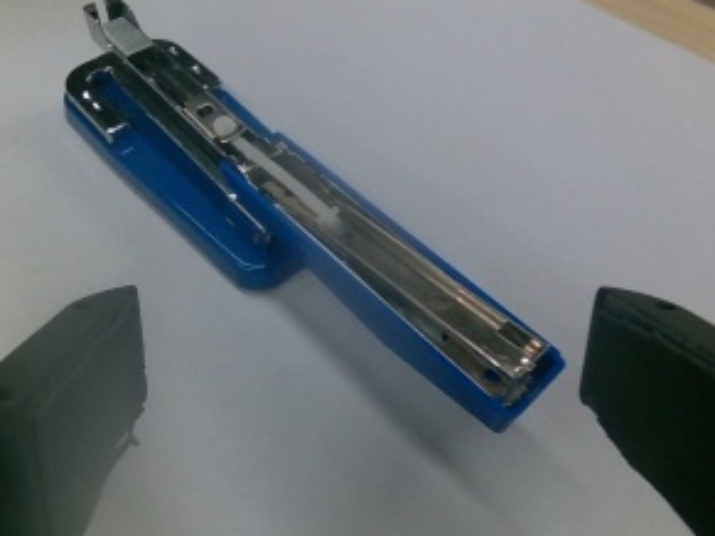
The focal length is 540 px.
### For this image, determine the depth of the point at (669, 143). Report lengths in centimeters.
24.3 centimeters.

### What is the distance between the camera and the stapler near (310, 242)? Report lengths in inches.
6.1 inches.

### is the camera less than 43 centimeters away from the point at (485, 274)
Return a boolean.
True

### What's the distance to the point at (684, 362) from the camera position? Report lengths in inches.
3.0 inches.

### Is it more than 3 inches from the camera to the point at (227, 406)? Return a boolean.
True

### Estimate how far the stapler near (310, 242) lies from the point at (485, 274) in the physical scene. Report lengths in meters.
0.070 meters.

